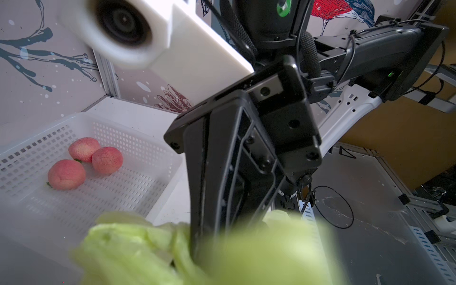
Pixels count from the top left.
Q: To slide the white basket located at (x=135, y=146) to the horizontal centre of the photo, which way should it move, left or right?
A: right
Q: Going by the picture, should the white basket located at (x=135, y=146) be shifted left or right to make it less off-centre?
A: right
